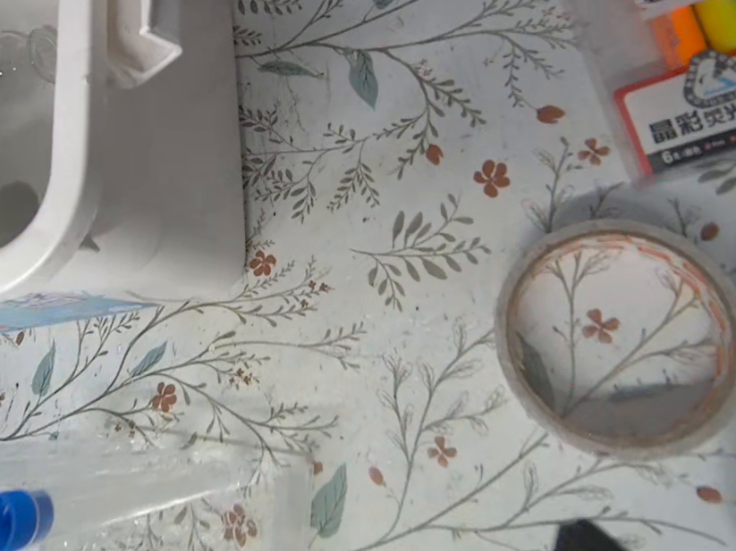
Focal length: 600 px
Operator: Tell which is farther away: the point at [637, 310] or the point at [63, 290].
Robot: the point at [637, 310]
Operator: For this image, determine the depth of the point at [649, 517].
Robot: 27.2 cm
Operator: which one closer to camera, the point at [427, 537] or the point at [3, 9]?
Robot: the point at [427, 537]
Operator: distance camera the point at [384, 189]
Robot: 32.0 cm
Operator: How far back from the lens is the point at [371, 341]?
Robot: 31.0 cm
